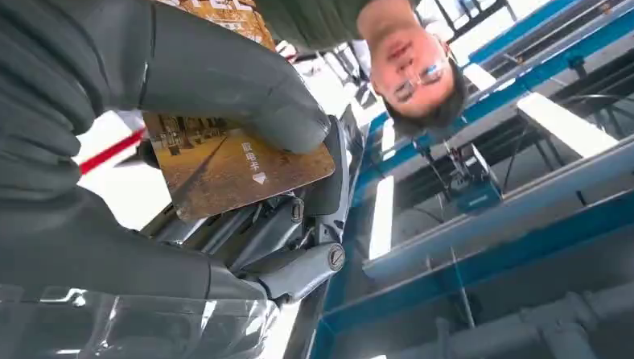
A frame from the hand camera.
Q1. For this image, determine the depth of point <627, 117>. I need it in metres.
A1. 2.614 m.

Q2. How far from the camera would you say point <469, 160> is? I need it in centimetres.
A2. 219.7 cm.

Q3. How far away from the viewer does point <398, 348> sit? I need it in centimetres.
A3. 221.1 cm.

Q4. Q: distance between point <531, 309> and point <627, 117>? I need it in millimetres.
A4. 1818 mm.

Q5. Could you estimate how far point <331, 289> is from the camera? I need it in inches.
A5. 108.6 in.

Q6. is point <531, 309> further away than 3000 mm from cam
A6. No.

